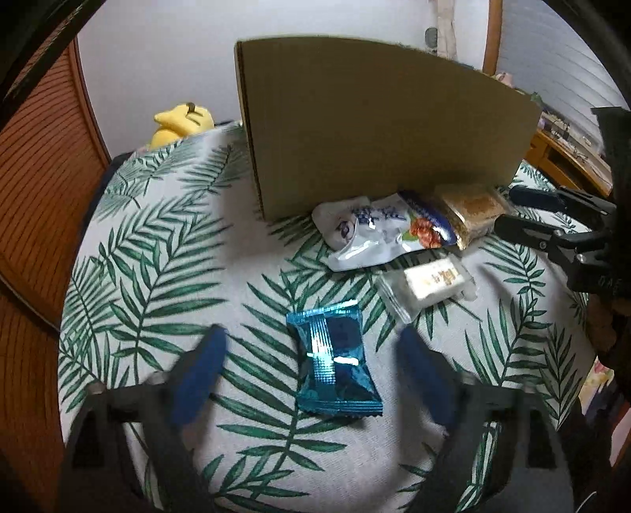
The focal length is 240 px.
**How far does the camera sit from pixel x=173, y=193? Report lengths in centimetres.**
The camera is 20.1 cm from pixel x=173, y=193.

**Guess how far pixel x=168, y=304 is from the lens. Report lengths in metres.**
Pixel x=168, y=304 sits about 0.129 m away.

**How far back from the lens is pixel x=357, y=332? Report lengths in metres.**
About 0.105 m from the camera.

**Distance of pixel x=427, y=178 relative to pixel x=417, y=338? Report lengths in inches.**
Somewhere around 5.6 in.

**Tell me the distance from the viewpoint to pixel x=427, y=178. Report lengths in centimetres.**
Estimated at 18.1 cm.

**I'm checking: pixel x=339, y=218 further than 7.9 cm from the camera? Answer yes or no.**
Yes

